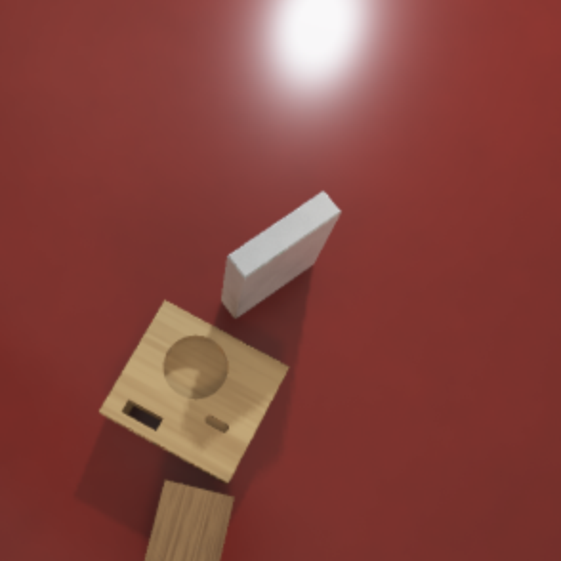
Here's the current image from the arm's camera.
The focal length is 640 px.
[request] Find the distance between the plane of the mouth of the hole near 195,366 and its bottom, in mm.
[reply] 11
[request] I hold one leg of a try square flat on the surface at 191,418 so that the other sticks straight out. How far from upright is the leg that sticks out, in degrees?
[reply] 0
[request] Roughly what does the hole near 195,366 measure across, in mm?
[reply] 33
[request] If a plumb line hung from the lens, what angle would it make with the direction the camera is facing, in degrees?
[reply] 20
